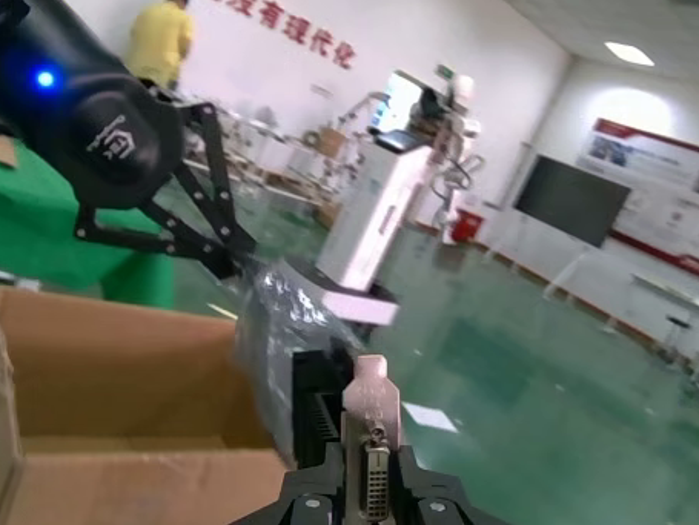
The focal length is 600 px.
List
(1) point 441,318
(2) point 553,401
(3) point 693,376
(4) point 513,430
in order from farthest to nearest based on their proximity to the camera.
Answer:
1. (3) point 693,376
2. (1) point 441,318
3. (2) point 553,401
4. (4) point 513,430

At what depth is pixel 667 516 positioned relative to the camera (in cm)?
305.3

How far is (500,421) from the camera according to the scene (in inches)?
129.19

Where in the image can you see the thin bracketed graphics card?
(367, 458)

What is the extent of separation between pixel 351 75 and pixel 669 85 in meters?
3.718

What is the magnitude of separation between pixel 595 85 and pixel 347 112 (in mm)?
3155

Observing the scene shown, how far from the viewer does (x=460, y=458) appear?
2691 millimetres

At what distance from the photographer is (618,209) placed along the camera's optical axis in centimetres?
667.2

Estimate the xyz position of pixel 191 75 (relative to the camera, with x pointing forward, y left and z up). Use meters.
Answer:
(6.369, 1.705, 2.011)

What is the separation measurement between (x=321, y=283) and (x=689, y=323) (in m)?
4.593

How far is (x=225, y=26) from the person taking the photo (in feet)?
20.893

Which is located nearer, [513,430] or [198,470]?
[198,470]

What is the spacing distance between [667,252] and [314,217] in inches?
150.43

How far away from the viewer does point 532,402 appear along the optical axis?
3756 millimetres

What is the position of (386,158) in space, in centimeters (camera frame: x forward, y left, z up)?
(336.4, -20.5, 58.2)

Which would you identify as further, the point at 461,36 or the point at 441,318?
the point at 461,36

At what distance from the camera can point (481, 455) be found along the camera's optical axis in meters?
2.814

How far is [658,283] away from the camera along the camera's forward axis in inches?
252.05
